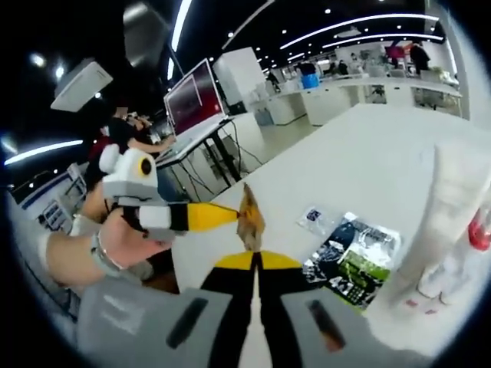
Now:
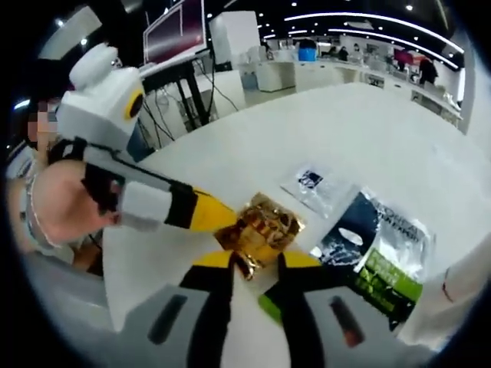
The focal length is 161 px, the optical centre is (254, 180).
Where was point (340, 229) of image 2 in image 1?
[329, 241]
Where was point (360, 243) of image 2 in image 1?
[341, 248]
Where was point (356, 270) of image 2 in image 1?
[338, 262]
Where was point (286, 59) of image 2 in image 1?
[293, 90]
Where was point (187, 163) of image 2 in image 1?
hidden
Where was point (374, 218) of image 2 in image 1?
[352, 232]
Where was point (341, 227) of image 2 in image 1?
[330, 240]
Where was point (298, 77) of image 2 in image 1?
[307, 106]
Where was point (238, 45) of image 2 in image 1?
[246, 84]
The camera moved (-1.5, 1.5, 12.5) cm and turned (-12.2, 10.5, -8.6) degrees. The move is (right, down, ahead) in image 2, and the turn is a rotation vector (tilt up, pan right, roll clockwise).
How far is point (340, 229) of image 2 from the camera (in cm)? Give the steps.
In image 1: (329, 241)
Lens distortion: too large to triangulate
Depth ≈ 12.3 cm
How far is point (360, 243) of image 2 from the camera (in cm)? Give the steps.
In image 1: (341, 248)
Lens distortion: too large to triangulate
Depth ≈ 10.7 cm
